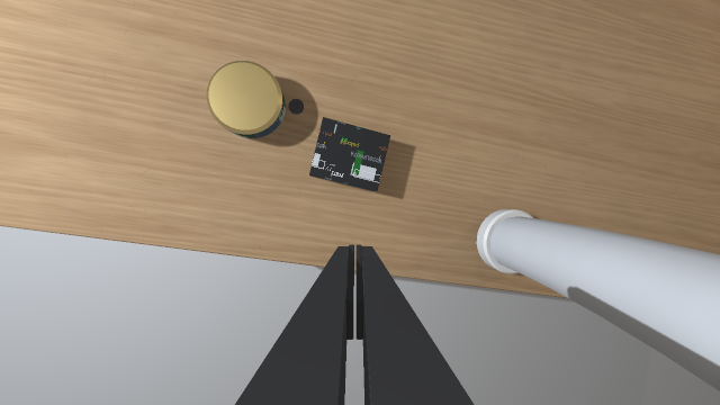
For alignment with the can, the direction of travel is left.
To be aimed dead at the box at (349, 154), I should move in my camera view up.
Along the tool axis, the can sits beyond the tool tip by 23.6 cm.
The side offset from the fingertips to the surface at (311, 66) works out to 5.7 cm to the left.
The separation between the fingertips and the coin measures 29.3 cm.
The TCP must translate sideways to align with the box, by 0.8 cm to the left.
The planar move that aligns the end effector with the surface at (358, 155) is 0.4 cm to the right and 1.3 cm up.
